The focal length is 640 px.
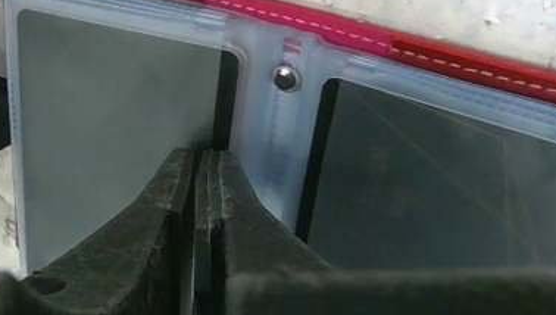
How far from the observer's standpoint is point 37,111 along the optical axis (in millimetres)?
155

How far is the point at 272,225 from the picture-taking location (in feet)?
0.322

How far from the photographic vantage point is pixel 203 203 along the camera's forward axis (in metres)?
0.117

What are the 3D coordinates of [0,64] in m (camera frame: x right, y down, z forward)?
(-0.080, -0.027, 0.176)

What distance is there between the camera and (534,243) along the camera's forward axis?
0.432ft

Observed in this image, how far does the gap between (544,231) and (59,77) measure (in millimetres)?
111

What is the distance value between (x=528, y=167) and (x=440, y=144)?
0.64 inches

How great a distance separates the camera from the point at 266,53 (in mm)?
137

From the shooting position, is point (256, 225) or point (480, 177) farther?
point (480, 177)

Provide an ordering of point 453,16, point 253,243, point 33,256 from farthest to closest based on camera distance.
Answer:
point 33,256 > point 453,16 > point 253,243

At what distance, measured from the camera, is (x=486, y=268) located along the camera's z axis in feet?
0.454

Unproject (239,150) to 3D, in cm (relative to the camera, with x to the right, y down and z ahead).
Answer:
(-0.9, -0.2, 14.9)

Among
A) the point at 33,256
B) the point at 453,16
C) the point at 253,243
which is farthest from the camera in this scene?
the point at 33,256

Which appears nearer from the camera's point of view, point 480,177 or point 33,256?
point 480,177

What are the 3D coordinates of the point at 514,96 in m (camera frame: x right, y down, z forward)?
(0.045, -0.012, 0.126)

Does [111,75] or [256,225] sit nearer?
[256,225]

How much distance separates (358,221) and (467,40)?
0.147 feet

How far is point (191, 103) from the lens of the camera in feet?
0.470

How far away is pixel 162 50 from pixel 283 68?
0.027 meters

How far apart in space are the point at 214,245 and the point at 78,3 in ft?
0.246

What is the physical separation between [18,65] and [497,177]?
11.0cm

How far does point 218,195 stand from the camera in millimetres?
113

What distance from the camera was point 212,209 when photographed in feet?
0.349
